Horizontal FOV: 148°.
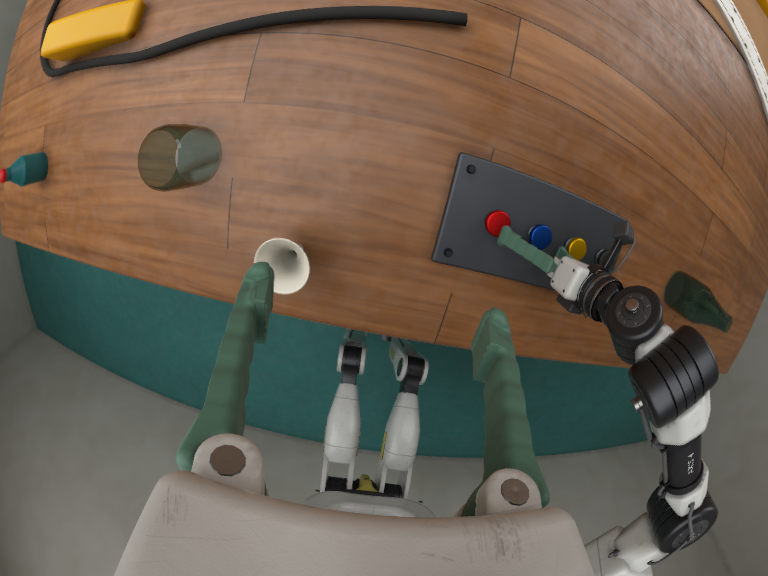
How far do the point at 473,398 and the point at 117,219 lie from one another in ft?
6.244

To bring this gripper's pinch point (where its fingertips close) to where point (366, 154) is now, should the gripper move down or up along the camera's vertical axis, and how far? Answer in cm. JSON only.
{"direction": "up", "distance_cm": 23.3}

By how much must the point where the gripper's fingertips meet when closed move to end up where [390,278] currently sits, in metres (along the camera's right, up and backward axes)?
(0.016, 0.030, -0.374)

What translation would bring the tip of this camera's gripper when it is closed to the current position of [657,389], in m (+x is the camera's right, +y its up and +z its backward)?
(0.254, -0.081, -0.003)

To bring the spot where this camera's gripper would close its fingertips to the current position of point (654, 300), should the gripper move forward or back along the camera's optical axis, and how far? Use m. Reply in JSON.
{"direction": "forward", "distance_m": 0.050}

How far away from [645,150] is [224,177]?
0.872 metres

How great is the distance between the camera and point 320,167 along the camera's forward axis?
1.535ft

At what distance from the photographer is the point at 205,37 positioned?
13.17 inches

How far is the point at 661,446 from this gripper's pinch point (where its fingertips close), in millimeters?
354

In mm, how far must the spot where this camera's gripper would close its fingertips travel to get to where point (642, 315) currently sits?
281

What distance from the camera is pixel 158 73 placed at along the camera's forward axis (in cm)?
36.6

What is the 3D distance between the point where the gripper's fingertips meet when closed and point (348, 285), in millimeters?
385

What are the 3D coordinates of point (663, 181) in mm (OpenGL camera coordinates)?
(655, 249, -447)

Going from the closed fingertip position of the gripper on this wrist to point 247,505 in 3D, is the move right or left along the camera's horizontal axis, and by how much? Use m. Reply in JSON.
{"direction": "left", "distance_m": 0.022}

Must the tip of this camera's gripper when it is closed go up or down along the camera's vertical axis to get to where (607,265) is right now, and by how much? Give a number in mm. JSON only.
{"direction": "up", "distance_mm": 42}

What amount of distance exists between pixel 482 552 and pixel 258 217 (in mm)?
554

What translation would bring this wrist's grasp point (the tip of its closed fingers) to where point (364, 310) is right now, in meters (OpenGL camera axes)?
(-0.034, -0.031, -0.401)

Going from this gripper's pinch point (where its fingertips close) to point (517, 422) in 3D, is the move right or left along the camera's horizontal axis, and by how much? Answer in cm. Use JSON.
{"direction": "right", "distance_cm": 5.2}

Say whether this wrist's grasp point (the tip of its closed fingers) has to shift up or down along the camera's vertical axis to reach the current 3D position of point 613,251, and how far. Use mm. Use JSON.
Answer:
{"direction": "up", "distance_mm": 61}

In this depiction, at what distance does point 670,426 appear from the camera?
0.575ft
